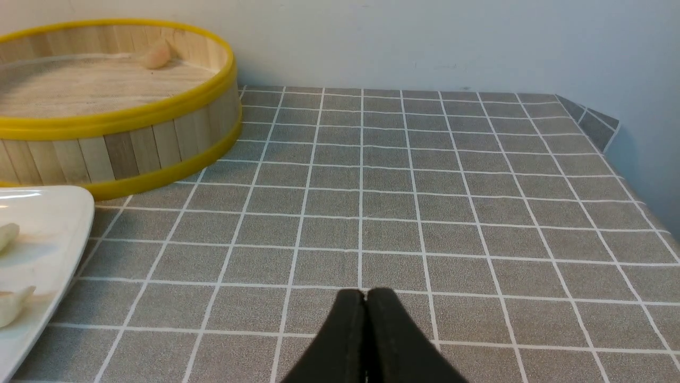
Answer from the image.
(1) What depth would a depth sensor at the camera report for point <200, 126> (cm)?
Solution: 41.2
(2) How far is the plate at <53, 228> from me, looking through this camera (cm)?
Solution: 34.3
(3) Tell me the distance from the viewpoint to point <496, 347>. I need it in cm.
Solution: 27.5
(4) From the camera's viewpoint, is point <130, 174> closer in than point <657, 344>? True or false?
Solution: False.
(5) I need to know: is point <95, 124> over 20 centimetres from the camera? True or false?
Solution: True.
